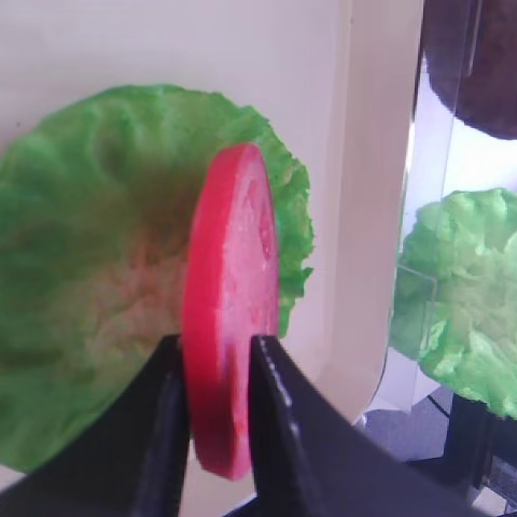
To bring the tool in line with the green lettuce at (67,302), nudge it left.
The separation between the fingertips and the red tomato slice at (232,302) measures 0.024 metres.
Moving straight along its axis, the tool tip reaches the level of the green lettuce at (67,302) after 0.019 metres.
